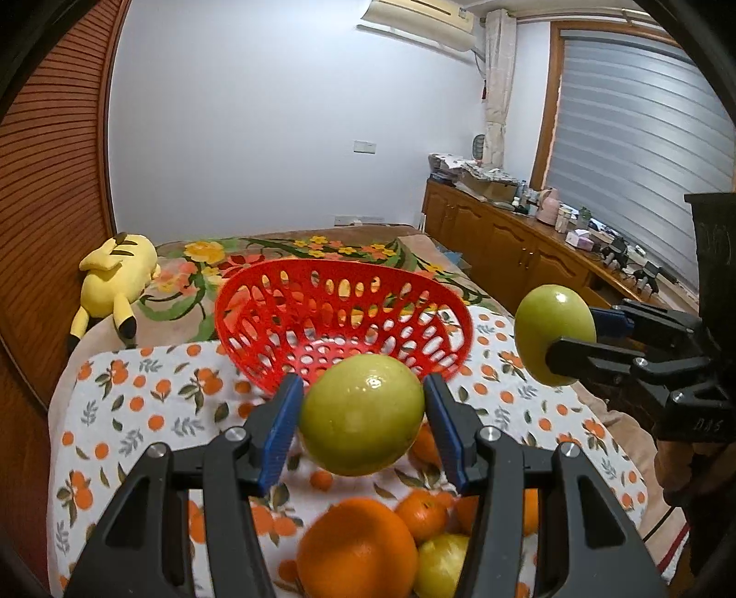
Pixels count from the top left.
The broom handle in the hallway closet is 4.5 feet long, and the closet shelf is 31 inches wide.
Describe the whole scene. Gripper jaws hold green fruit above a white cloth printed with oranges, with more fruit lying below and a red basket with holes behind. A yellow plush toy sits on a flowered cover at the left. Along the right side of the room there is a long wooden cabinet with many items on top, beneath a window.
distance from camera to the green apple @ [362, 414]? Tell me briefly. It's about 93mm away.
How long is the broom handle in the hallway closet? 4.5 feet
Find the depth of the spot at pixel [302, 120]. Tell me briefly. About 1599mm.
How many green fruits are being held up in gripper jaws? Two
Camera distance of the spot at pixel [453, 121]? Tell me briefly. I'd say 1917mm.
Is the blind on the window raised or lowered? The blind is lowered over the window.
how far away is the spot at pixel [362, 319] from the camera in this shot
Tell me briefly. It's about 369mm away.
